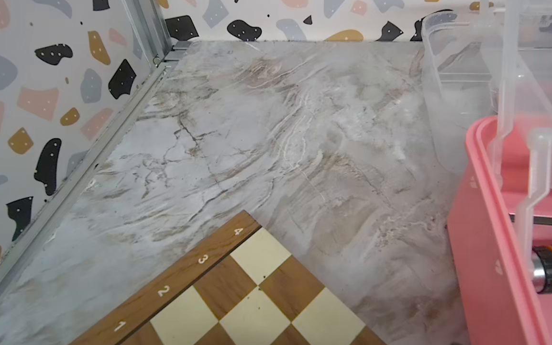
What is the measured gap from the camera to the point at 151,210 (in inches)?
9.97

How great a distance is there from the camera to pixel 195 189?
0.265 m

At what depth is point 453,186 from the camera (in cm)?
24.1

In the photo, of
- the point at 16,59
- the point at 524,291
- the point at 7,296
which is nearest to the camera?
the point at 524,291

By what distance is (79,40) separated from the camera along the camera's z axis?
374mm

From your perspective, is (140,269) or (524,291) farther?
(140,269)

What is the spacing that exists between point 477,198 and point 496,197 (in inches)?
0.49

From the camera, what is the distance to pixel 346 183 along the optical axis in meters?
0.254

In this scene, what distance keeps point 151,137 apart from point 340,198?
0.192 meters

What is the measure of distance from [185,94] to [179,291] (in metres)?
0.239

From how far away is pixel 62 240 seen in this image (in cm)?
24.2

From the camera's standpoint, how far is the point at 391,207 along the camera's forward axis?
0.765ft

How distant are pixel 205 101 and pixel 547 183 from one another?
0.297 metres

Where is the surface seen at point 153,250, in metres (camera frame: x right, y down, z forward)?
(-0.087, 0.052, 0.229)

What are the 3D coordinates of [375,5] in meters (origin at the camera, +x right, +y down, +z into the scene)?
(0.127, -0.198, 0.411)

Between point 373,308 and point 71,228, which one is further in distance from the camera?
point 71,228

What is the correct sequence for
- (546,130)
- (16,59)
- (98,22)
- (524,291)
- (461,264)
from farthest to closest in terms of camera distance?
(98,22) > (16,59) > (461,264) > (546,130) > (524,291)

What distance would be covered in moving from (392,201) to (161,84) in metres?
0.289

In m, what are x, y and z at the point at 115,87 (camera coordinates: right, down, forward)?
(-0.212, -0.104, 0.430)

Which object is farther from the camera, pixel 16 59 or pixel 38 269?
pixel 16 59

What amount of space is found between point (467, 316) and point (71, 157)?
0.401 metres

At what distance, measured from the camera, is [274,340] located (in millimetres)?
153

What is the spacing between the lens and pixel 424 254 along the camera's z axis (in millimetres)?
206
